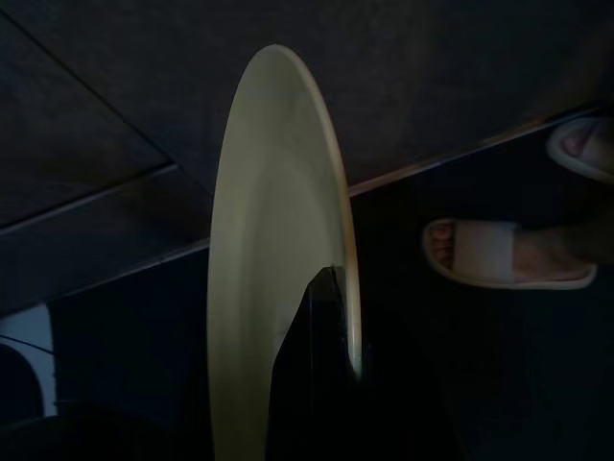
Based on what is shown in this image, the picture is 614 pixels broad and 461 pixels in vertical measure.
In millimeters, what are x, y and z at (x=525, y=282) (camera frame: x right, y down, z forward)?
(338, 90, 589)

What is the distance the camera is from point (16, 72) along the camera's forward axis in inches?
10.53

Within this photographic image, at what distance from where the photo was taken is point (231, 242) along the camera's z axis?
0.223 metres

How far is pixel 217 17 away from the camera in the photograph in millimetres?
269

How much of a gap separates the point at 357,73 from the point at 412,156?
23.8 cm

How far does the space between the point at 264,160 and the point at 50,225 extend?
0.407m

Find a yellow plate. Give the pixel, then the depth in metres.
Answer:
(274, 269), 0.185 metres

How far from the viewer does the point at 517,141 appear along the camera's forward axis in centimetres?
66.8

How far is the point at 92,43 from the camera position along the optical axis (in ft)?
0.857

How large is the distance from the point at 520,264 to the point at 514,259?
0.035 feet

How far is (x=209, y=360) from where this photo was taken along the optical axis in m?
0.218

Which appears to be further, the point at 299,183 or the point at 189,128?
the point at 189,128

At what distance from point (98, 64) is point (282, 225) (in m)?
0.212

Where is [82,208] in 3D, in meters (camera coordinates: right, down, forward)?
(-0.261, -0.018, 0.449)

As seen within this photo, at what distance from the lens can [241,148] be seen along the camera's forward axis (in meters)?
0.190

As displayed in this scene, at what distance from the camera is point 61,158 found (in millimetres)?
360

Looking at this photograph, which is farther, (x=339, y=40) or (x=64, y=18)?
(x=339, y=40)

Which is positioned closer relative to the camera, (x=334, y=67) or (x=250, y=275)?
(x=250, y=275)
